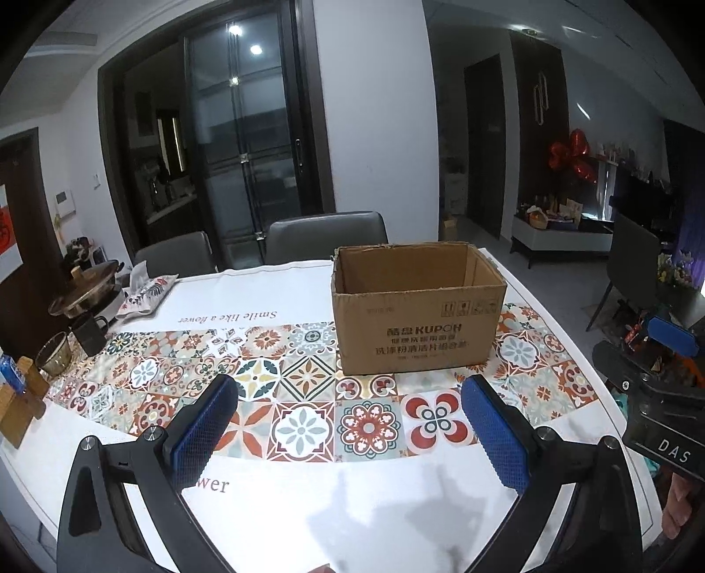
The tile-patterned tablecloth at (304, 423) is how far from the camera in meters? 0.341 m or so.
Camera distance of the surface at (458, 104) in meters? Close to 2.680 m.
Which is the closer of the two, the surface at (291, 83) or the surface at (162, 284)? The surface at (162, 284) is closer.
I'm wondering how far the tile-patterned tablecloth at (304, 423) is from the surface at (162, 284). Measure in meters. The distance is about 0.656 m.
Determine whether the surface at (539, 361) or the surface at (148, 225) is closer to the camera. It's the surface at (539, 361).
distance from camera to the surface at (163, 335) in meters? Estimated at 0.534 m.
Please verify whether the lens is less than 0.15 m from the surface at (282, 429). Nope.
